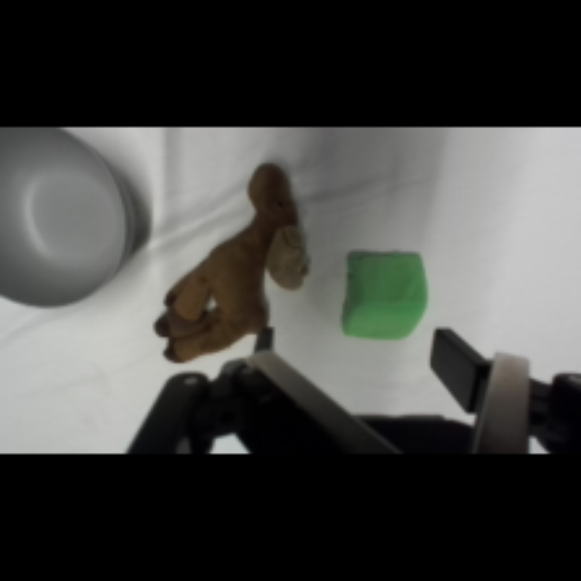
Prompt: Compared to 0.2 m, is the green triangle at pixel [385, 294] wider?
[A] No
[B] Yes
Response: [A] No

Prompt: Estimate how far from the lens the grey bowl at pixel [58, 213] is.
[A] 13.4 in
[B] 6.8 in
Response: [A] 13.4 in

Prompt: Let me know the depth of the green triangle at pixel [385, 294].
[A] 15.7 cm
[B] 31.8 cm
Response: [B] 31.8 cm

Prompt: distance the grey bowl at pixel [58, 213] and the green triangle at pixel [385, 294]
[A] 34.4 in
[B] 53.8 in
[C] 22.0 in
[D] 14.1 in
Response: [D] 14.1 in

